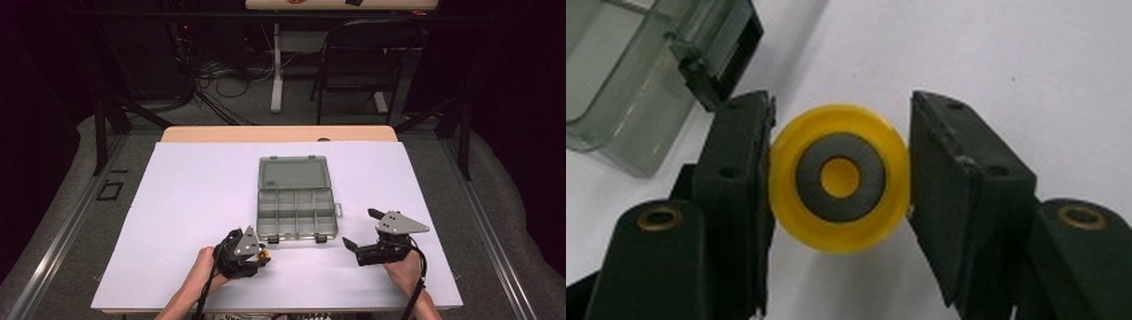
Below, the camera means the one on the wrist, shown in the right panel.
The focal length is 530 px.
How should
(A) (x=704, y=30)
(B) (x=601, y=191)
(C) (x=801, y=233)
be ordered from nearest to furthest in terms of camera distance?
1. (C) (x=801, y=233)
2. (A) (x=704, y=30)
3. (B) (x=601, y=191)

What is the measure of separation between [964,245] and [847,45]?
86 millimetres

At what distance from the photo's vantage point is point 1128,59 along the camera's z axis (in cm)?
14.7

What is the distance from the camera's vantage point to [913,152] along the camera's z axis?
0.333ft

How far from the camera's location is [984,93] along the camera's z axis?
145mm

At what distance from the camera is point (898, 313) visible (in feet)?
0.418

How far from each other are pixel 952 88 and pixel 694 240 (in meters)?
0.097

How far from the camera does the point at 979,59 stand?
148 mm

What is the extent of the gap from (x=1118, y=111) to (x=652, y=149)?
4.74 inches

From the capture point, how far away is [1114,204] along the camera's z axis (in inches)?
5.29

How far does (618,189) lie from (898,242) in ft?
0.250

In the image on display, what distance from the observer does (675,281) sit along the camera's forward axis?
0.060 metres

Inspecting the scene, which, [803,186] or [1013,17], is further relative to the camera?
[1013,17]

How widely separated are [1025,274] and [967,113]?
31 mm

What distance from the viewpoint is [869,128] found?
0.095m

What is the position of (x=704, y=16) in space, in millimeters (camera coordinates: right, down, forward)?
(-33, -33, 118)

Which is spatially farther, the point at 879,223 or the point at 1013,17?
the point at 1013,17

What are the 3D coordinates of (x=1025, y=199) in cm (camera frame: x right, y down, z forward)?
(2.5, 0.5, 7.8)

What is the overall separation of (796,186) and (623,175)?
0.072 meters

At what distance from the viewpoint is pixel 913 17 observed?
0.503 ft

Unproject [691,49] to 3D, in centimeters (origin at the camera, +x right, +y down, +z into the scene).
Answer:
(-3.6, -2.5, 11.7)

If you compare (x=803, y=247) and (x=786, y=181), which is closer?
(x=786, y=181)

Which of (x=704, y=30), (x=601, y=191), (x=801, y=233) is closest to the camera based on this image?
(x=801, y=233)
